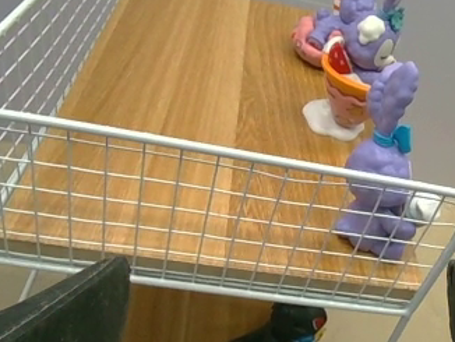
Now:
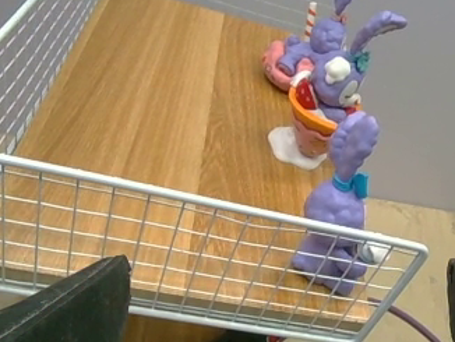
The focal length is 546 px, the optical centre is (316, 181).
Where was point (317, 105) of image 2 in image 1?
[352, 69]
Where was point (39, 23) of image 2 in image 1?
[64, 2]
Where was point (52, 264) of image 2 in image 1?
[88, 237]
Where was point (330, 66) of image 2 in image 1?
[363, 25]
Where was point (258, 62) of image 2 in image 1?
[288, 40]
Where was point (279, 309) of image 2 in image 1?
[325, 277]
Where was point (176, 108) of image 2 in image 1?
[207, 86]
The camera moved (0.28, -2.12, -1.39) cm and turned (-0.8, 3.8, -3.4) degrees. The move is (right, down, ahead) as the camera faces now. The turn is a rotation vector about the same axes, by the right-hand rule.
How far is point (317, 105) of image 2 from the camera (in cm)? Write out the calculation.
Same point in image 1: (352, 69)
Lens distortion: small
With the camera's turn undone = (352, 69) rotated by (0.8, -3.8, 3.4) degrees = (323, 63)
Parallax in y = 63 − 105 = -42 px
Pixels from centre = 63 − 181 = -118 px
Depth = (focal length × move down − pixels from centre × move ahead) ÷ parallax = (546 × (-2.12) − (-118) × (-1.39)) ÷ (-42) = (-1157.52 − 164.02) ÷ (-42) = -1321.54 ÷ (-42) = 31.5 cm
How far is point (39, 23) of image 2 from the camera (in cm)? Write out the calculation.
Same point in image 1: (64, 2)
Lens distortion: small
With the camera's turn undone = (64, 2) rotated by (0.8, -3.8, 3.4) degrees = (29, -29)
Parallax in y = -29 − 23 = -52 px
Pixels from centre = -29 − 181 = -210 px
Depth = (focal length × move down − pixels from centre × move ahead) ÷ parallax = (546 × (-2.12) − (-210) × (-1.39)) ÷ (-52) = (-1157.52 − 291.9) ÷ (-52) = -1449.42 ÷ (-52) = 27.9 cm
